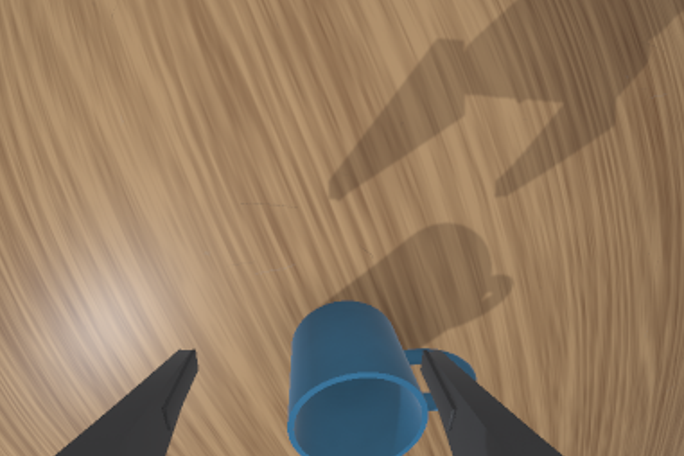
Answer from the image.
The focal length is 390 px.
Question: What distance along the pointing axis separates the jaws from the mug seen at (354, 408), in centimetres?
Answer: Around 6.0 centimetres.

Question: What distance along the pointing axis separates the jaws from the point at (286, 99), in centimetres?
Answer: Around 8.7 centimetres.

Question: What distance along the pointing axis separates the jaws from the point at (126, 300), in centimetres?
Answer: Around 8.5 centimetres.

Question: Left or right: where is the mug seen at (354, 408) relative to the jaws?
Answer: Right.

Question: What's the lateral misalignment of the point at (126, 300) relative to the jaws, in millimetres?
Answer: 118 millimetres left.

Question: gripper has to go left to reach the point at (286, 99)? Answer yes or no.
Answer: Yes.

